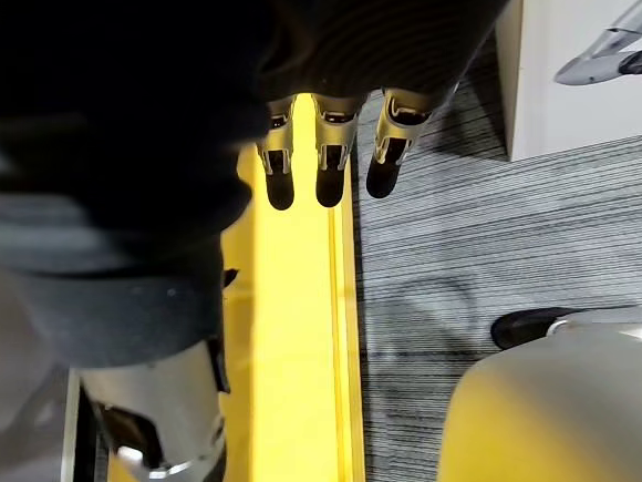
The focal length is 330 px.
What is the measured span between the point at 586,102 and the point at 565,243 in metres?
0.201

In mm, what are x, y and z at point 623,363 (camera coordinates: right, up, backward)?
(155, -63, -173)

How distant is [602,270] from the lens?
49.9 cm

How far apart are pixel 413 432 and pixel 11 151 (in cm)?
66.0

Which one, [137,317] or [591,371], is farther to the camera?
[591,371]

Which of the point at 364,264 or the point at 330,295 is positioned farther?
the point at 364,264

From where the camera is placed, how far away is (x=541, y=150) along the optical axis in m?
0.546

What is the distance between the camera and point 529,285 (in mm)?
536

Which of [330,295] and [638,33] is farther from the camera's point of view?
[330,295]

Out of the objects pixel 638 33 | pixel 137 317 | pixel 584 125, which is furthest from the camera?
pixel 584 125

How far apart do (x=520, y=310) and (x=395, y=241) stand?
232 mm

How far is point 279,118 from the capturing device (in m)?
0.122

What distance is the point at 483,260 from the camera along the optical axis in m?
0.571

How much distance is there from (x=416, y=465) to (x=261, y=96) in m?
0.667

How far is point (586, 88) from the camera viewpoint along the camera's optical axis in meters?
0.415

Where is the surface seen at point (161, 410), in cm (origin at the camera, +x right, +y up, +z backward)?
(-3.6, -3.8, -7.2)

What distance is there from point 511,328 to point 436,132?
0.368 metres

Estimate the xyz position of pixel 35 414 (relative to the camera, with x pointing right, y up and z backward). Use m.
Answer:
(-0.657, -0.401, -0.721)

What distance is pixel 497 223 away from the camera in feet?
1.874

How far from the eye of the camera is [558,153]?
549mm

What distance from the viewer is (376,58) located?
2.84 inches

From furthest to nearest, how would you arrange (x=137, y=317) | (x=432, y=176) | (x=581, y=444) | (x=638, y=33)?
(x=432, y=176) > (x=638, y=33) > (x=581, y=444) > (x=137, y=317)

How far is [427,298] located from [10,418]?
914 millimetres
